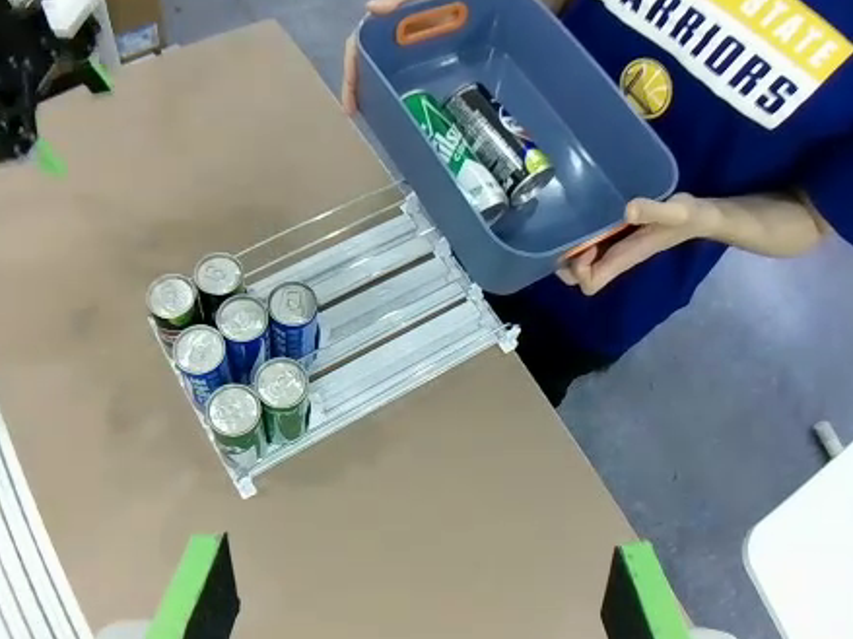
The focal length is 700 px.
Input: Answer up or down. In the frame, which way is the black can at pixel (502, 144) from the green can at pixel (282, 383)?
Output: up
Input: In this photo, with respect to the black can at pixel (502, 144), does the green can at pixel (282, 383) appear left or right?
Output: left
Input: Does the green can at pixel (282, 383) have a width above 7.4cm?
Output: no
